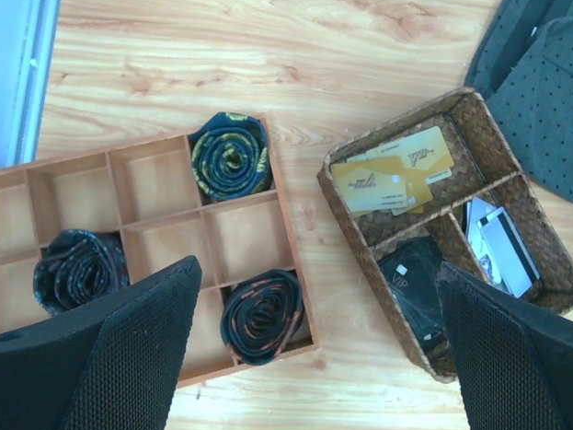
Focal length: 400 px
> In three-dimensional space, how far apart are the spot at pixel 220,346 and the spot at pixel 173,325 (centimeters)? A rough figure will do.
Roughly 34cm.
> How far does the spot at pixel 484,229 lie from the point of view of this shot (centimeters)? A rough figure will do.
Roughly 44cm.
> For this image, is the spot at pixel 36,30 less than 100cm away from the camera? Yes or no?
Yes.
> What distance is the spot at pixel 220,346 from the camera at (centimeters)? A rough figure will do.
About 45cm from the camera.
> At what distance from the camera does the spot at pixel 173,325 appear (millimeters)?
Approximately 127mm.
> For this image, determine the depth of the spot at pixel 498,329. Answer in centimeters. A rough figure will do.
I'd say 9cm.
